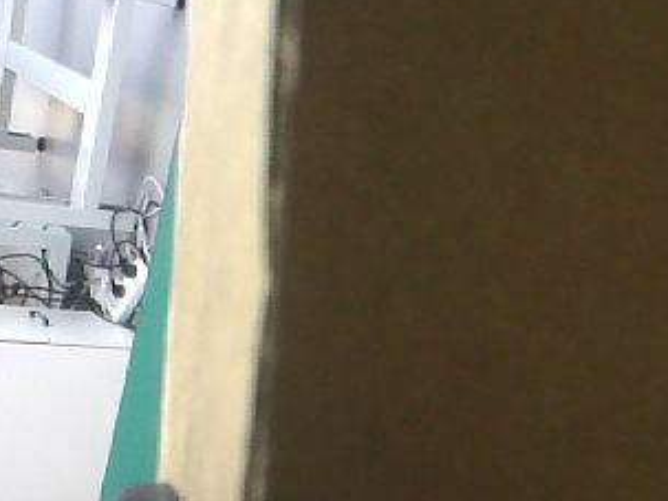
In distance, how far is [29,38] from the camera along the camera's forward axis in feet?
10.93

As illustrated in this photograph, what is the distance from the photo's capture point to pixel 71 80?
2.83 meters

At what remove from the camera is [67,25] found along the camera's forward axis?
304.9 cm

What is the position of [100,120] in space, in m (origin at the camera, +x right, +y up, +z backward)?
(-0.570, 0.321, -2.630)

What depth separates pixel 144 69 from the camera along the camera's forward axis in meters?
2.67

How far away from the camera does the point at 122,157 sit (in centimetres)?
275.2

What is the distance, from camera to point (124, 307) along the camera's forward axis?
8.677ft

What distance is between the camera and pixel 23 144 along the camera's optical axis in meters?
3.28

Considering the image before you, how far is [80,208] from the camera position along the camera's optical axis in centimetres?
270.4

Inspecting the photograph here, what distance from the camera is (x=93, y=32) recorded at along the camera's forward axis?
2.86 meters
